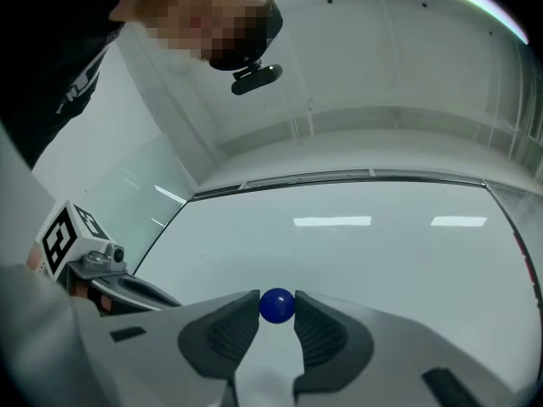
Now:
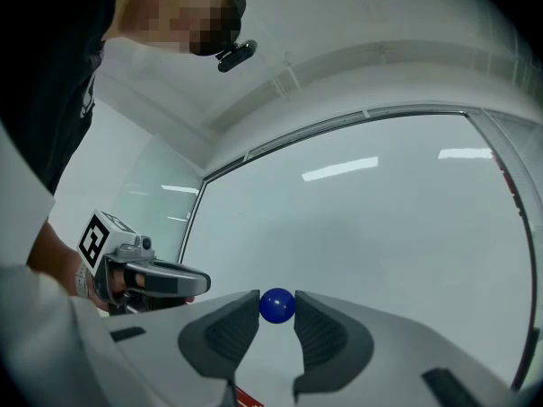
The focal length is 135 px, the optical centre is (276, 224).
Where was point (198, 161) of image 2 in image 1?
[196, 175]
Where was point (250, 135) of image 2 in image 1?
[254, 167]
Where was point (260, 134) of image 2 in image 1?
[263, 168]
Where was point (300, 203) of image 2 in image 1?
[277, 272]
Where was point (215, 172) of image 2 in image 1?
[209, 192]
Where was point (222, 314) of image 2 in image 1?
on the gripper
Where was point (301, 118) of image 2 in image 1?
[306, 164]
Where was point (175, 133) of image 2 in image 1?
[185, 140]
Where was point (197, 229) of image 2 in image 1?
[156, 250]
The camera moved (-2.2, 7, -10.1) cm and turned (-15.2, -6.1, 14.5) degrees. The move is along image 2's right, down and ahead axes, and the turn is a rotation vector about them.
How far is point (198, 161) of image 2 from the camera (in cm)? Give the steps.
Same point in image 1: (196, 175)
Lens distortion: too large to triangulate
Depth by eye: about 189.7 cm
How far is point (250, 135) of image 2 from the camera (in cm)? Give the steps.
Same point in image 1: (254, 167)
Lens distortion: too large to triangulate
Depth by eye: about 143.0 cm
